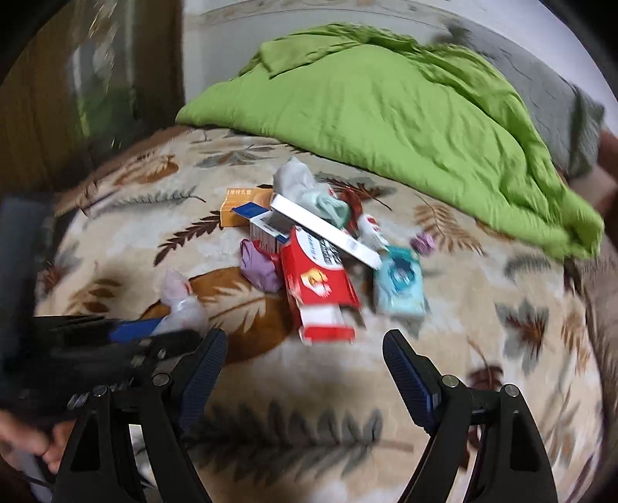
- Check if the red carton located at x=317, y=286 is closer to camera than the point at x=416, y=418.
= No
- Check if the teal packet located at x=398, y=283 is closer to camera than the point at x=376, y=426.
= No
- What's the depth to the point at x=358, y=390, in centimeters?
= 17.1
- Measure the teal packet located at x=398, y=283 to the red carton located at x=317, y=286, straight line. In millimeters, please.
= 97
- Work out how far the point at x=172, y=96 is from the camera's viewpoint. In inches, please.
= 30.8
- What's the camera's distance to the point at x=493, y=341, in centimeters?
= 20.4
